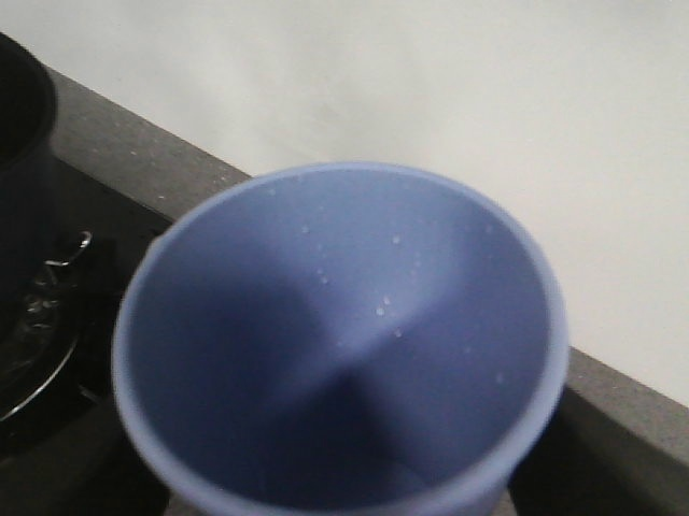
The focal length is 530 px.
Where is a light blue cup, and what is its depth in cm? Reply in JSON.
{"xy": [342, 342], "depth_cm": 13.7}
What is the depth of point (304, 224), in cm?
11.7
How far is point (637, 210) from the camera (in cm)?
39.0
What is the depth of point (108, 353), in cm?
32.5
